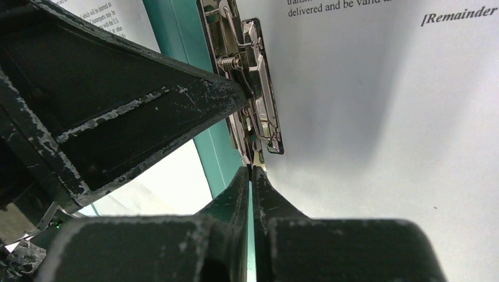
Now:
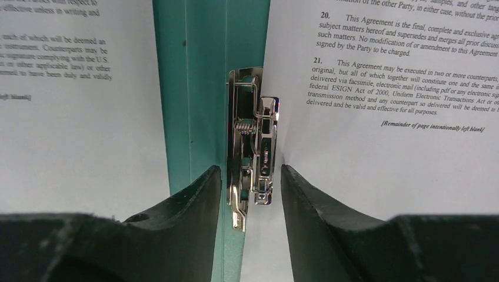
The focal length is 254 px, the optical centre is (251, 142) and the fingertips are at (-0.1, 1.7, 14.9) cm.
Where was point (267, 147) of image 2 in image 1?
[257, 83]
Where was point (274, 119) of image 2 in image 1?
[259, 47]
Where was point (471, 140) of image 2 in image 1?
out of view
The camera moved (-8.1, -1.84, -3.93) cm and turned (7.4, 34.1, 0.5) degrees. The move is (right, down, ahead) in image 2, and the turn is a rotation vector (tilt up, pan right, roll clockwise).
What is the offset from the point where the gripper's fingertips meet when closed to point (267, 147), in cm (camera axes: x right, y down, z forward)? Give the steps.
In image 1: (257, 83)
Lens distortion: small
Corrected for the turn = (257, 83) rotated by (-7.4, -34.1, -0.5) degrees = (89, 111)
Shift in x = 89 - 267 = -178 px
Pixels from centre = 89 - 251 = -162 px
Depth = (focal length × move right - pixels from centre × move ahead) / shift = (254 × (-8.1) - (-162) × (-3.93)) / (-178) = (-2057.4 - 636.66) / (-178) = -2694.06 / (-178) = 15.1 cm
Right of the camera = (x - centre x) × depth / focal length = (267 - 251) × 15.1 / 254 = 1.0 cm
Down from the camera = (y - centre y) × depth / focal length = (147 - 142) × 15.1 / 254 = 0.3 cm
From the fingertips = (right, down, depth) - fingertips = (1.0, 0.3, 15.1) - (-0.1, 1.7, 14.9) = (1.1, -1.4, 0.2) cm
If I closed now, would that point be between the fingertips? maybe
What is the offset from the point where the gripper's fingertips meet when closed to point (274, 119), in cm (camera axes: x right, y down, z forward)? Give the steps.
In image 1: (259, 47)
Lens distortion: small
Corrected for the turn = (259, 47) rotated by (-7.4, -34.1, -0.5) degrees = (93, 71)
Shift in x = 93 - 274 = -181 px
Pixels from centre = 93 - 251 = -158 px
Depth = (focal length × move right - pixels from centre × move ahead) / shift = (254 × (-8.1) - (-158) × (-3.93)) / (-181) = (-2057.4 - 620.94) / (-181) = -2678.34 / (-181) = 14.8 cm
Right of the camera = (x - centre x) × depth / focal length = (274 - 251) × 14.8 / 254 = 1.3 cm
Down from the camera = (y - centre y) × depth / focal length = (119 - 142) × 14.8 / 254 = -1.3 cm
From the fingertips = (right, down, depth) - fingertips = (1.3, -1.3, 14.8) - (-0.1, 1.7, 14.9) = (1.4, -3.0, -0.1) cm
If I closed now, would that point be between the fingertips? no
